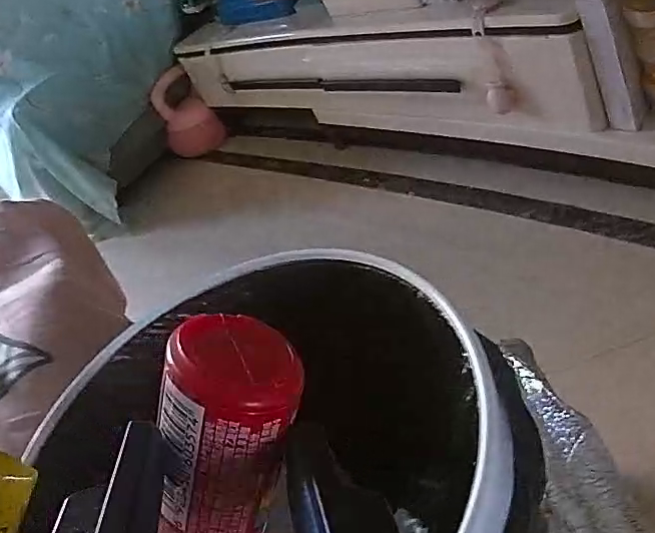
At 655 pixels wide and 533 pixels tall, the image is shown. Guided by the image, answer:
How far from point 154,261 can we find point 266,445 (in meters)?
1.355

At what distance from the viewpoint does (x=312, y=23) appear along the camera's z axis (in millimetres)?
1194

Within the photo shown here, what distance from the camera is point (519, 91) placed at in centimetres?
92.8

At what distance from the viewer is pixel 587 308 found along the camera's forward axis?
804mm

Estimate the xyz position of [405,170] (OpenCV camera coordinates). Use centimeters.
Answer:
(16.2, -19.5, 125.6)

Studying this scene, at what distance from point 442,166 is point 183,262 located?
603 mm

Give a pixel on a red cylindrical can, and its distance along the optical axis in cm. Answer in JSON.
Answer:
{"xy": [222, 485], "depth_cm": 11.5}

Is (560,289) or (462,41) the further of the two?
(462,41)

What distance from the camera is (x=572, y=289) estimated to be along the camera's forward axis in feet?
2.769

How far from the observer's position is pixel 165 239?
147.5cm

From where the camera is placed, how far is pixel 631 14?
73.3 cm

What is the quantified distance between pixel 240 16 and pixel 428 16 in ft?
2.067

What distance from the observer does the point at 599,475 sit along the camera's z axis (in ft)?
1.433

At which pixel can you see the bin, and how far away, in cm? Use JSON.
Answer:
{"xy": [498, 465], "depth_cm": 15.6}

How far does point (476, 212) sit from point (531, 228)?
0.120 meters

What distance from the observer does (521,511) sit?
0.520 ft

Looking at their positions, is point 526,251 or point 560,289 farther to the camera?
point 526,251

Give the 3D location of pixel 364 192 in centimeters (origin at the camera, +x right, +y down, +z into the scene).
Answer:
(7.6, -14.9, 125.6)

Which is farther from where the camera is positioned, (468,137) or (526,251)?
(468,137)
